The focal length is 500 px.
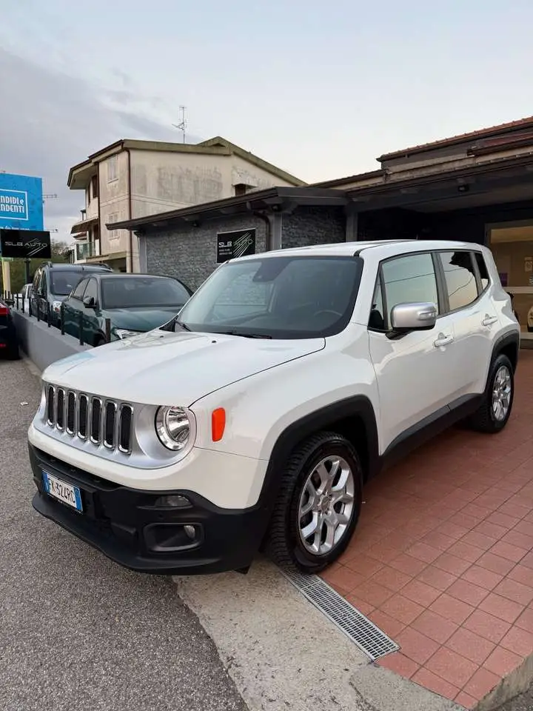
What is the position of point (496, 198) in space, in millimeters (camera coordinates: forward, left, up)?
(9898, -4543, 3094)

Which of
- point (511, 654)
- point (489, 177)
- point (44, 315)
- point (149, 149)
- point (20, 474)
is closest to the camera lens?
point (511, 654)

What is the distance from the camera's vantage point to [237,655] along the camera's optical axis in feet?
7.23

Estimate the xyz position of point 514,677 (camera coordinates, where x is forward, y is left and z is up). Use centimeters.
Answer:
(205, -101, -131)

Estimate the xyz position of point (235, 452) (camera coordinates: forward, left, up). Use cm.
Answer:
(224, 14, -43)

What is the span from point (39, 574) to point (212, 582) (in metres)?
1.01

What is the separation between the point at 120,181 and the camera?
97.3 feet

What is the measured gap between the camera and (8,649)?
2.27m

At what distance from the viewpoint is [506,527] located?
322 cm

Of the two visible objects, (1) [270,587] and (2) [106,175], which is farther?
(2) [106,175]

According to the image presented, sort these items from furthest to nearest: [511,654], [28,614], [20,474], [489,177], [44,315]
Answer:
[44,315], [489,177], [20,474], [28,614], [511,654]

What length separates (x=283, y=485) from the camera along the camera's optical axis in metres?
2.46

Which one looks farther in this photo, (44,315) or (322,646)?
(44,315)

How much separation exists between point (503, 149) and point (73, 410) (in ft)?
33.7

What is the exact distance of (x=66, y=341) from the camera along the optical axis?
741 centimetres

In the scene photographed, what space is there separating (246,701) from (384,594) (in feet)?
3.07

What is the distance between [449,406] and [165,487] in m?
2.58

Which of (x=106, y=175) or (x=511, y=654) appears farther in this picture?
(x=106, y=175)

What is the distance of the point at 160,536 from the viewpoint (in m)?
2.29

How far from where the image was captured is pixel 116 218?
30.9 metres

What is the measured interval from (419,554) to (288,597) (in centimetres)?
86

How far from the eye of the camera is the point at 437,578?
2.70 m

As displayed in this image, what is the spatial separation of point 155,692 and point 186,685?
4.8 inches
